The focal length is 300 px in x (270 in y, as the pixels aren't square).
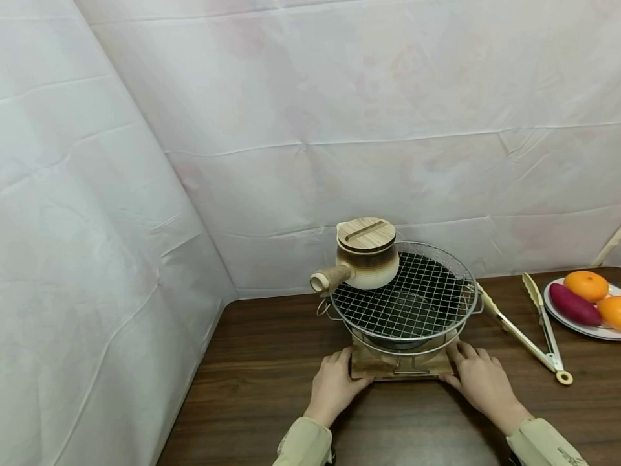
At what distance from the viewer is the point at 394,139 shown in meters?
0.486

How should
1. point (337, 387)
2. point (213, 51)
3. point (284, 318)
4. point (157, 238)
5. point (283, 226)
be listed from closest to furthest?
point (213, 51)
point (337, 387)
point (157, 238)
point (283, 226)
point (284, 318)

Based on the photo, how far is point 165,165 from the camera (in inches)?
21.02

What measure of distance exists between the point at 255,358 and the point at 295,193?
0.402 meters

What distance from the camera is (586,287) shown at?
1.856ft

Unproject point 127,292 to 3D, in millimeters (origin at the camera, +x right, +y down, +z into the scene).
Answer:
(-271, 99, 481)

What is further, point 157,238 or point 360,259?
point 157,238

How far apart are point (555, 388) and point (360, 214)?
1.561 ft

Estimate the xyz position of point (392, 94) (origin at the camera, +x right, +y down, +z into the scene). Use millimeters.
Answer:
(123, -229, 439)

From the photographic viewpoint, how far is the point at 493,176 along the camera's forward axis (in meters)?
0.513

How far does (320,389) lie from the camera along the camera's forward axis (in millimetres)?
491

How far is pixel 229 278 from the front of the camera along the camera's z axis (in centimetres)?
78.6

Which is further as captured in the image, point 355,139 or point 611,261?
point 611,261

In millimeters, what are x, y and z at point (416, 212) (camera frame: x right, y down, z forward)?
(212, -45, 583)

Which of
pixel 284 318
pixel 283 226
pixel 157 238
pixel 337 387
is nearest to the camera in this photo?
pixel 337 387

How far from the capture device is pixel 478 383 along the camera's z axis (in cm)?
43.3

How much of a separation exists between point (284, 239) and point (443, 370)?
1.376ft

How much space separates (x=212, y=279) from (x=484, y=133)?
67.3cm

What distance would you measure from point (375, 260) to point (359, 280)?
0.047 m

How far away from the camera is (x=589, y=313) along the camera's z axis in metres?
0.516

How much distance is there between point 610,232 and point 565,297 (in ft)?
0.646

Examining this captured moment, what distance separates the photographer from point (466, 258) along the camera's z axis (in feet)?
2.176
